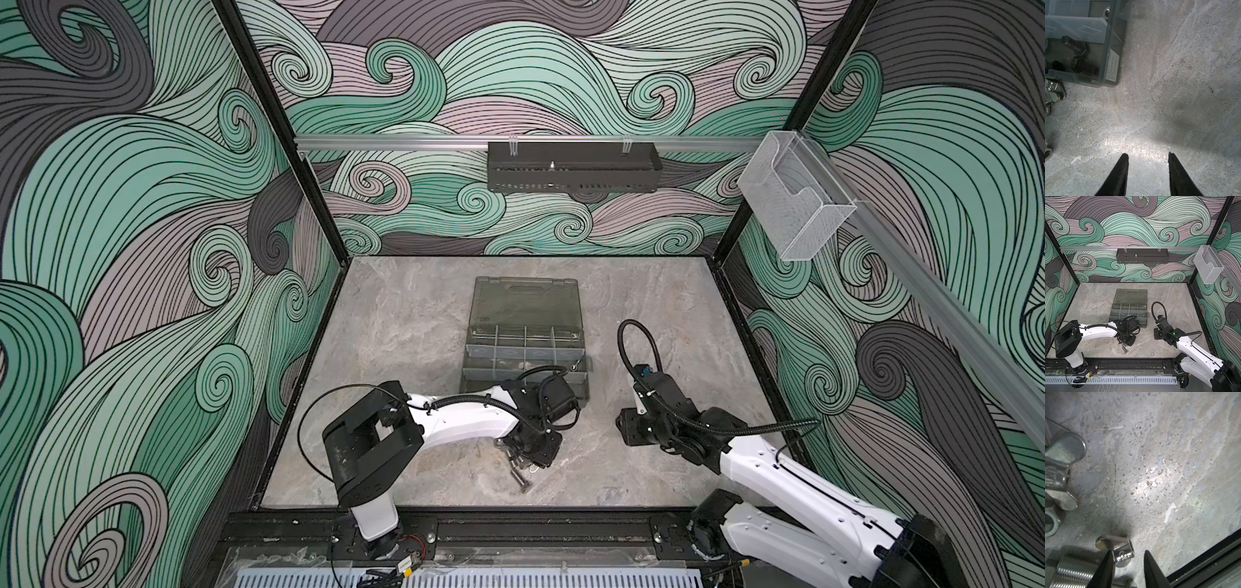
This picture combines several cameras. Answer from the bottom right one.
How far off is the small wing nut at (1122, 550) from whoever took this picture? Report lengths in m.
0.10
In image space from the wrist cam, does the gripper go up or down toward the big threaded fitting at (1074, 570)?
down
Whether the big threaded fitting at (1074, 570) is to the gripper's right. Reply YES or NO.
NO
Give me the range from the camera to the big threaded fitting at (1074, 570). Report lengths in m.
0.09
